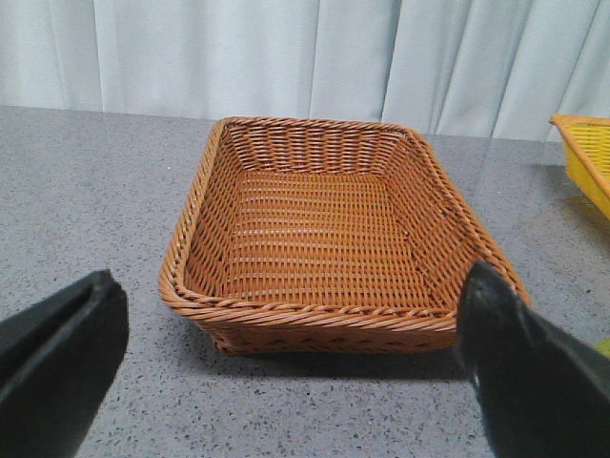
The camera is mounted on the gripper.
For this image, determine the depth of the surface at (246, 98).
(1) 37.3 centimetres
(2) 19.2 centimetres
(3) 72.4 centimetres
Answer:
(3) 72.4 centimetres
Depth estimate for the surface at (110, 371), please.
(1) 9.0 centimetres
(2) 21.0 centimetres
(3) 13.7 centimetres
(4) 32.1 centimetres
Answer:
(1) 9.0 centimetres
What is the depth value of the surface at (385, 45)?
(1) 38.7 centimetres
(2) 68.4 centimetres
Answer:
(2) 68.4 centimetres
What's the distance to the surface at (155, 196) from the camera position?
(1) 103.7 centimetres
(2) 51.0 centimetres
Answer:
(2) 51.0 centimetres
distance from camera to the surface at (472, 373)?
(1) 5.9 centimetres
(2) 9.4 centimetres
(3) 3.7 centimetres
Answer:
(2) 9.4 centimetres
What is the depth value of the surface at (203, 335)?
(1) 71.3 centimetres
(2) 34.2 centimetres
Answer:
(2) 34.2 centimetres
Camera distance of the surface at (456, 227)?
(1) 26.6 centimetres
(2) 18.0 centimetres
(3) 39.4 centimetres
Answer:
(3) 39.4 centimetres
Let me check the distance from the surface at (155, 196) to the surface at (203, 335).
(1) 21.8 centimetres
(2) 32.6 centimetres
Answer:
(1) 21.8 centimetres
